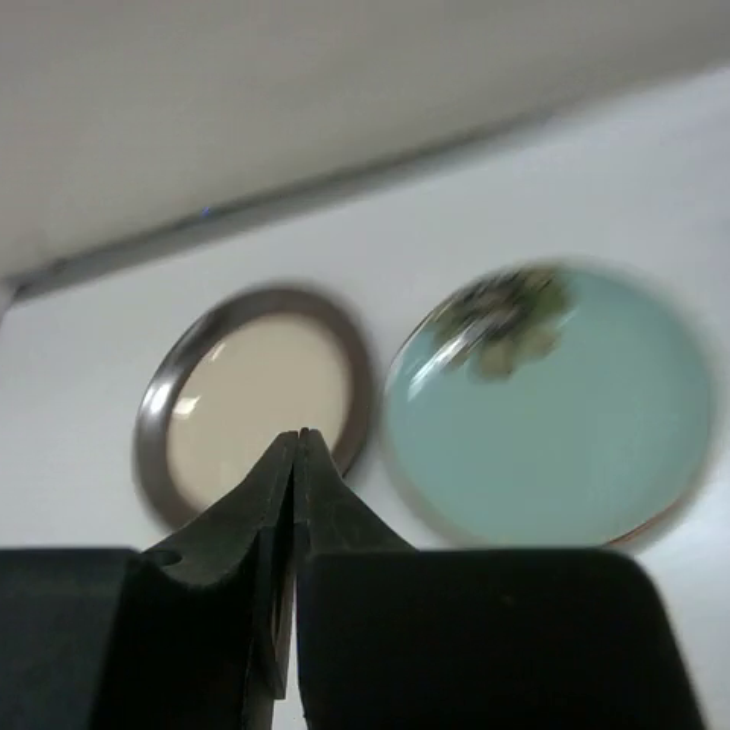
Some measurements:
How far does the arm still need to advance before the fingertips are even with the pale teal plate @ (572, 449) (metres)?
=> 0.110
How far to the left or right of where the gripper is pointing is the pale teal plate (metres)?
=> right 0.155
